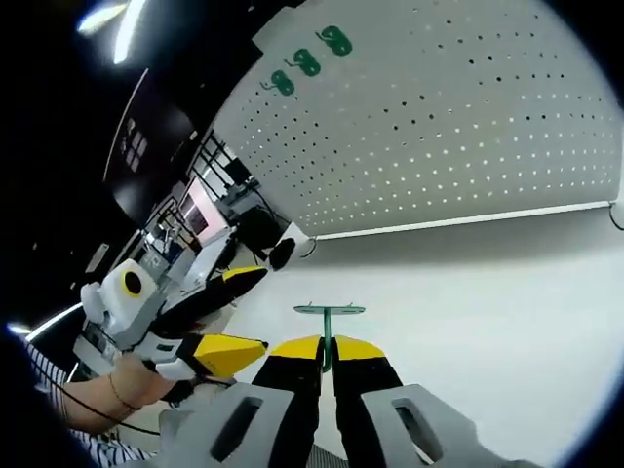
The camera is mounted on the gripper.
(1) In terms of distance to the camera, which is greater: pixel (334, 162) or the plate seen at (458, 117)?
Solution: Pixel (334, 162) is the more distant one.
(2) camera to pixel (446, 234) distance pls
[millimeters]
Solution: Roughly 292 millimeters from the viewpoint.
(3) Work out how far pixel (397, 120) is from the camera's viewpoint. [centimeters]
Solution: Approximately 21.7 centimeters.
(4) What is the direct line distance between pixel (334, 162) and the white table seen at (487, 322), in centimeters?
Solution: My estimate is 31.4 centimeters.
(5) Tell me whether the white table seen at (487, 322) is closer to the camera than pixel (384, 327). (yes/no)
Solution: Yes
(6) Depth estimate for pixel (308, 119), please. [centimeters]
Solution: It's about 26.9 centimeters away.
